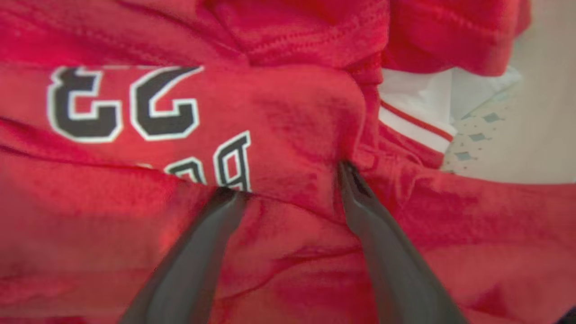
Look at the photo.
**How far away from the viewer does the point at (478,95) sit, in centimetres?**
About 11.6 centimetres from the camera.

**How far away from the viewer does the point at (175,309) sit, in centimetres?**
About 5.3 centimetres from the camera.

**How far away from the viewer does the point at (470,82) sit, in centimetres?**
About 11.4 centimetres from the camera.

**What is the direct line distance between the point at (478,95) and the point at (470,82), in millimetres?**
Straight line: 9 millimetres.

